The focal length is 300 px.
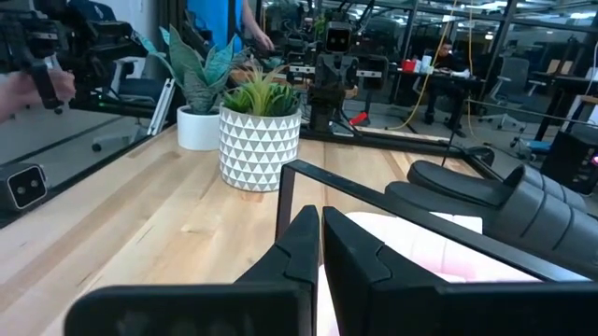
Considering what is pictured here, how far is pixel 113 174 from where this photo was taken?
49.0cm

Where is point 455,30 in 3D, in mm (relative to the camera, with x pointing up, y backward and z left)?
(2097, -4654, -2449)

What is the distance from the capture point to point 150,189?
1.525 feet

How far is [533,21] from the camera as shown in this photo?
172.43 inches

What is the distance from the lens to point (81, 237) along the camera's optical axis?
34.6 cm

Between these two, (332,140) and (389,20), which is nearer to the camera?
(332,140)

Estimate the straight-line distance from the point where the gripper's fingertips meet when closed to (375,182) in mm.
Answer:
494

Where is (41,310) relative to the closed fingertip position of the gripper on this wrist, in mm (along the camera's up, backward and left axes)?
(-104, -148, 227)

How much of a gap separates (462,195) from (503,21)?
5.515 metres

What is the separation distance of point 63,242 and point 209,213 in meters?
0.165

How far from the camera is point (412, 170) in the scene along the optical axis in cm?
46.5

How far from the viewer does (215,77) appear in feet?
1.986

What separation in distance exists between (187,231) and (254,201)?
0.117 metres

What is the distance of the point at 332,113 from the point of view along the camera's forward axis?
0.760 meters

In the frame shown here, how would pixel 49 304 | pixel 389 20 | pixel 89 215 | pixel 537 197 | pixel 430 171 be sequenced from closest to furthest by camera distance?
pixel 49 304
pixel 537 197
pixel 89 215
pixel 430 171
pixel 389 20

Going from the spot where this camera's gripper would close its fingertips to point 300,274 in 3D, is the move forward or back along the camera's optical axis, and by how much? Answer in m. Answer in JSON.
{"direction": "back", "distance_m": 0.048}

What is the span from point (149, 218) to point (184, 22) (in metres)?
0.487

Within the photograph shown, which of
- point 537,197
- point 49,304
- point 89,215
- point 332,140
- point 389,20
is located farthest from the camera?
point 389,20

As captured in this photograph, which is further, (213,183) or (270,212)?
(213,183)

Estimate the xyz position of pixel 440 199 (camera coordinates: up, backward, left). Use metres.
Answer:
(-0.041, -0.382, -0.181)

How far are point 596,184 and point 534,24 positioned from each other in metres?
2.643

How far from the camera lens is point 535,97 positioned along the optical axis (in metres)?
4.290

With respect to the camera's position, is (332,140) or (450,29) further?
(450,29)

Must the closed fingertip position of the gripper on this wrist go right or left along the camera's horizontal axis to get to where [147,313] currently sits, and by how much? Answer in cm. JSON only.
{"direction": "left", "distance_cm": 2.8}

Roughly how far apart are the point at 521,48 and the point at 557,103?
3.465 ft

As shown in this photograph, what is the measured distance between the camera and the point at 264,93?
454 millimetres

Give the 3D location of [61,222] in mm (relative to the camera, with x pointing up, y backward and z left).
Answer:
(-68, -365, 285)
